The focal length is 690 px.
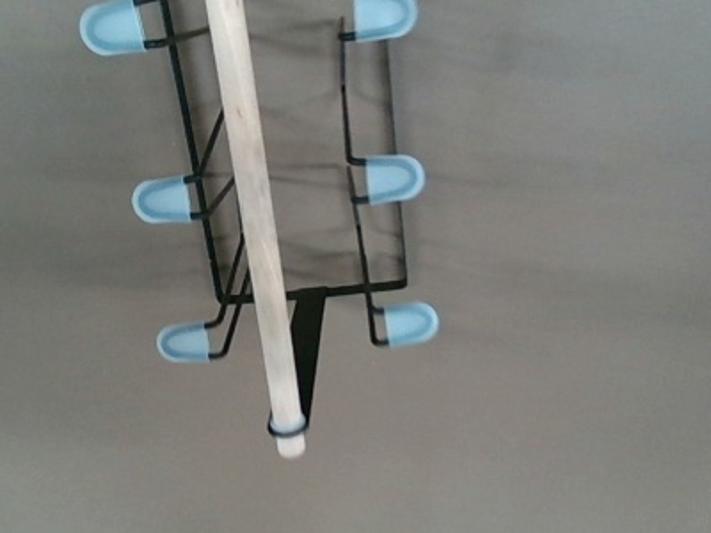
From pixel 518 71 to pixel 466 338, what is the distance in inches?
7.22

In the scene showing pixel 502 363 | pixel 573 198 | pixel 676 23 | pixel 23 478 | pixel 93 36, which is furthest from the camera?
pixel 23 478

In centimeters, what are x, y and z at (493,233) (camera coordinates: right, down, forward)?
(9.2, -2.2, 46.6)

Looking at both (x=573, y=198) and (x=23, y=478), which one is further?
(x=23, y=478)

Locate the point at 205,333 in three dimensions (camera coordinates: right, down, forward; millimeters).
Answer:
(-72, 32, 329)

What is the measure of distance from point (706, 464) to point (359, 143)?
366 millimetres

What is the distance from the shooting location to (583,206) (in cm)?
45.9

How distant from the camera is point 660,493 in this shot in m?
0.542

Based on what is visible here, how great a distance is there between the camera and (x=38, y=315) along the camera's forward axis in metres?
0.490

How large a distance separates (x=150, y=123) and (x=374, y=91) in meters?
0.144

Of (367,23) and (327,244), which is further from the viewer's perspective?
(327,244)

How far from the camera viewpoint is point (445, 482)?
540mm

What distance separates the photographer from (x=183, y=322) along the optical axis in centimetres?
49.1

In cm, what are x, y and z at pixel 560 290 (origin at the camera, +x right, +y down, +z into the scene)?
(14.1, 1.7, 48.0)

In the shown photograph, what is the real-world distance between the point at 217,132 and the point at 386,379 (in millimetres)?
212

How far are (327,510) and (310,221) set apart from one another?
0.246 metres

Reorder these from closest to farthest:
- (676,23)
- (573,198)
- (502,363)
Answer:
(676,23), (573,198), (502,363)

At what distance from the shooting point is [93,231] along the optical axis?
467 millimetres

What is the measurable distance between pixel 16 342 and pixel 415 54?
1.143ft

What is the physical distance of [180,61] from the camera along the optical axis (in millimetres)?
426

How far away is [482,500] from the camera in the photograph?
0.546 metres

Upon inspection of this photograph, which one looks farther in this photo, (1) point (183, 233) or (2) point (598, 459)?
(2) point (598, 459)

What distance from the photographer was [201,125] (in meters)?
0.440
